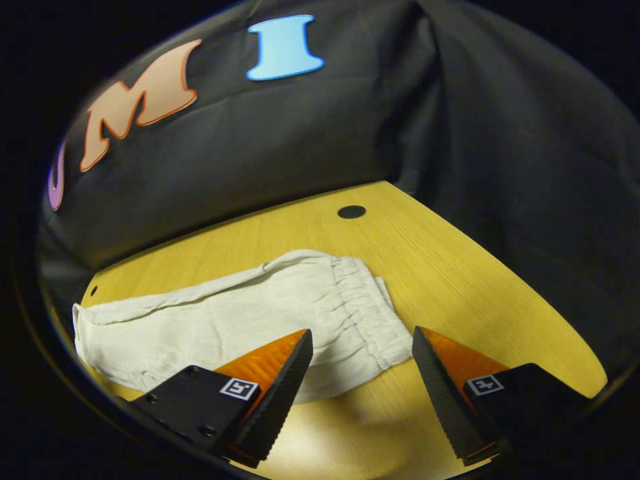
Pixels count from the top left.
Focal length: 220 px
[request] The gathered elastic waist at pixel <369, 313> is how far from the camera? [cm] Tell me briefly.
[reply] It's about 18.4 centimeters away.
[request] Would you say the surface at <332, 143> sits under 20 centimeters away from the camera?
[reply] No
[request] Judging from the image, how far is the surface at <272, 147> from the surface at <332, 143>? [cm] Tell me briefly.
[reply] I'd say 13.0 centimeters.
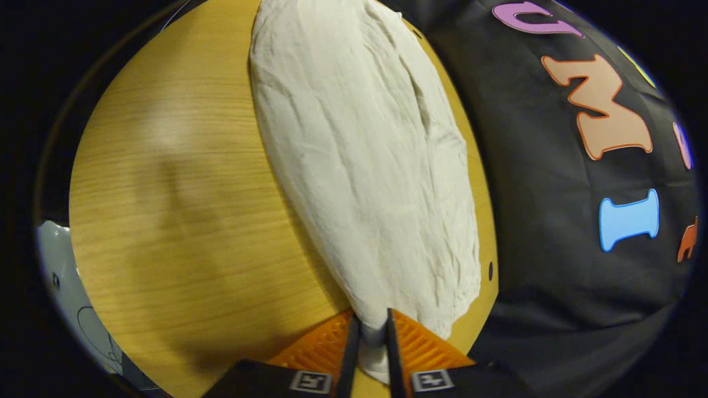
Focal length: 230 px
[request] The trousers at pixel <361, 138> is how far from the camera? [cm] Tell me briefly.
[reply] It's about 15.4 centimeters away.
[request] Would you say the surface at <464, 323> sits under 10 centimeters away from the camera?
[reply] No
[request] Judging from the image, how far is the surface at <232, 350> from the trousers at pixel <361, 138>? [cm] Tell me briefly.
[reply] I'd say 16.8 centimeters.
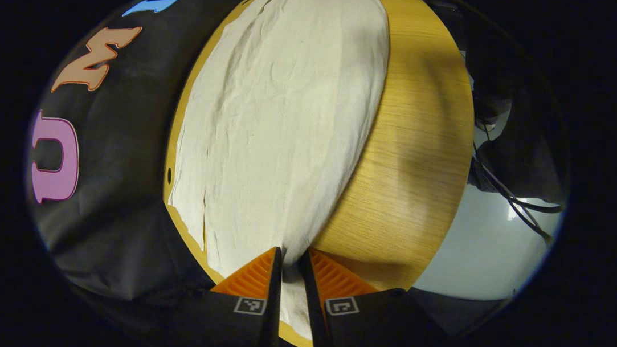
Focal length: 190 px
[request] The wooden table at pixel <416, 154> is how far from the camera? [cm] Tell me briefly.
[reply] It's about 9.1 centimeters away.
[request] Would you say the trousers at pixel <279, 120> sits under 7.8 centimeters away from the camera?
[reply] No
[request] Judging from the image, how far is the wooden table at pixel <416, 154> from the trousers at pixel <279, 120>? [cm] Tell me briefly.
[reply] I'd say 11.7 centimeters.
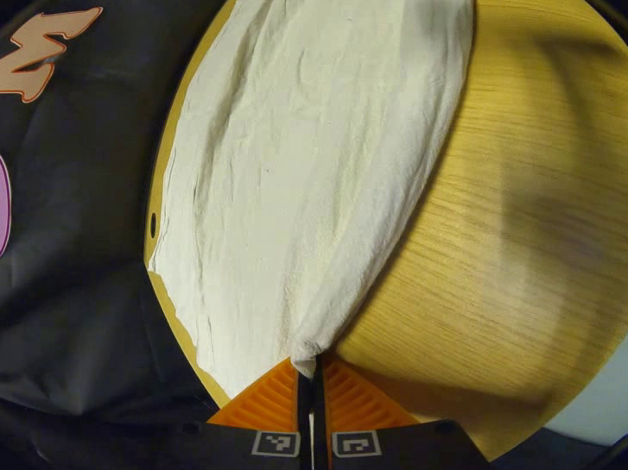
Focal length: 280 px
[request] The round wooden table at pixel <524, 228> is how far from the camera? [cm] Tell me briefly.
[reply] It's about 6.9 centimeters away.
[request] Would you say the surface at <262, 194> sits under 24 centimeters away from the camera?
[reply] Yes
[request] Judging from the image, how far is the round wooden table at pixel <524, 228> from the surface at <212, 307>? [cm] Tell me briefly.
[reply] I'd say 24.5 centimeters.
